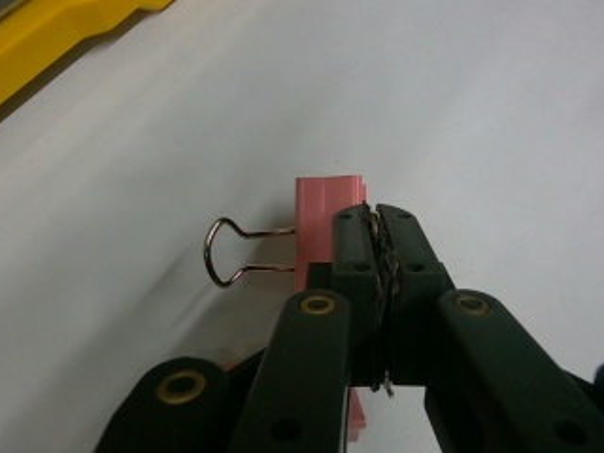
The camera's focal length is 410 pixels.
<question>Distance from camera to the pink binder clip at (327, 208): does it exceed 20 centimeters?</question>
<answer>No.</answer>
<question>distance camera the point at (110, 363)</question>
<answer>13.2 centimeters.</answer>
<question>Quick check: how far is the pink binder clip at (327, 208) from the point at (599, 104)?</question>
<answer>14.9 centimeters.</answer>
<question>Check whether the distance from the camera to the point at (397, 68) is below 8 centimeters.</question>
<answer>No.</answer>
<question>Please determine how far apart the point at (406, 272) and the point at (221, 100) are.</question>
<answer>11.7 centimeters.</answer>
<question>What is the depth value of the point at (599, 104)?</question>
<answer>17.5 centimeters.</answer>
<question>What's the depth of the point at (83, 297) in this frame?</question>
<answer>13.8 centimeters.</answer>
